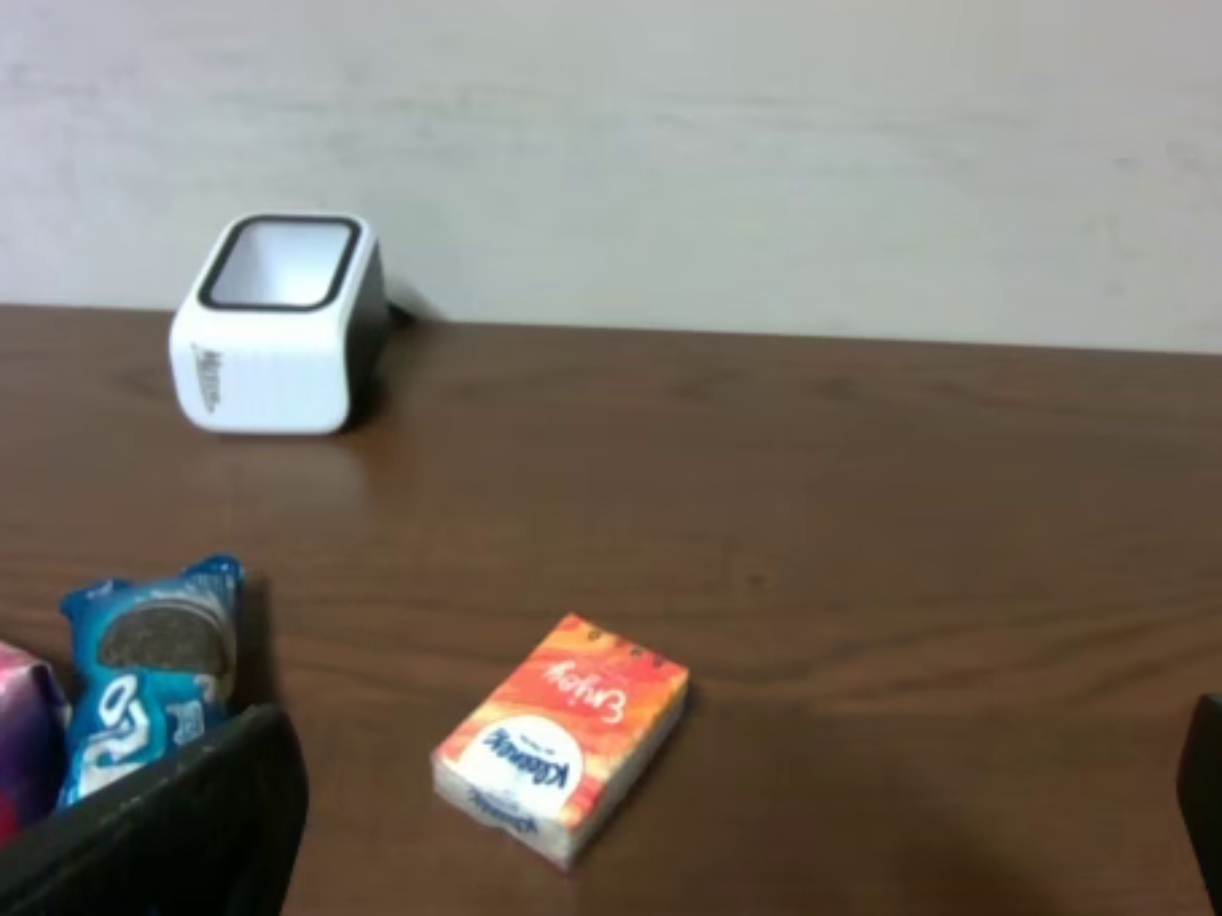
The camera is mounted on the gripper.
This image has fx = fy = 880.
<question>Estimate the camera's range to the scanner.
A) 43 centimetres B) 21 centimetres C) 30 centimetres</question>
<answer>A)</answer>
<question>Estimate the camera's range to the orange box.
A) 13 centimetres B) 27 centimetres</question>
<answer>B)</answer>
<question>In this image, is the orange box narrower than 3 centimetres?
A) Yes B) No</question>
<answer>B)</answer>
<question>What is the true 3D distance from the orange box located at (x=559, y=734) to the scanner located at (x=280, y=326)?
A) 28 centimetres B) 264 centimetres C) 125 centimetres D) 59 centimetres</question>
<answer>A)</answer>
